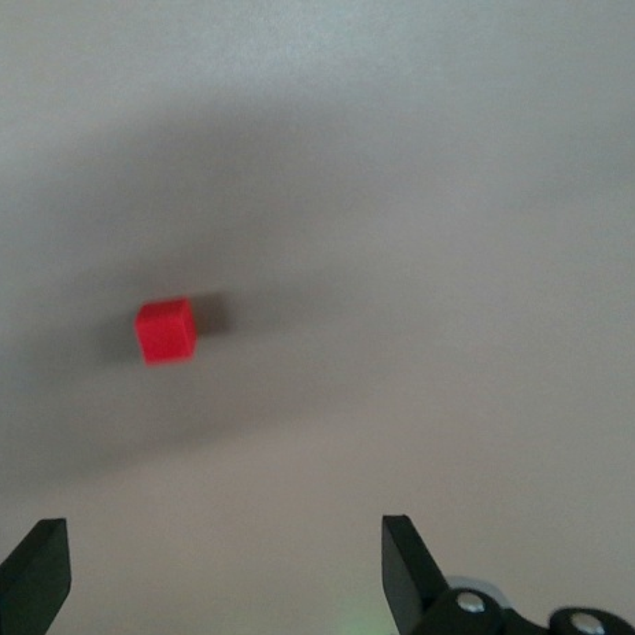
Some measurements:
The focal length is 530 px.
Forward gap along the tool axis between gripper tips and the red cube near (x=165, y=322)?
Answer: That'd be 22.2 centimeters.
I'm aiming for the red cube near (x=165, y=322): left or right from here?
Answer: Looks like left.
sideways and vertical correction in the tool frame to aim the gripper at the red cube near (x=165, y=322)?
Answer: The gripper should go 5.6 centimeters to the left and 4.0 centimeters up.
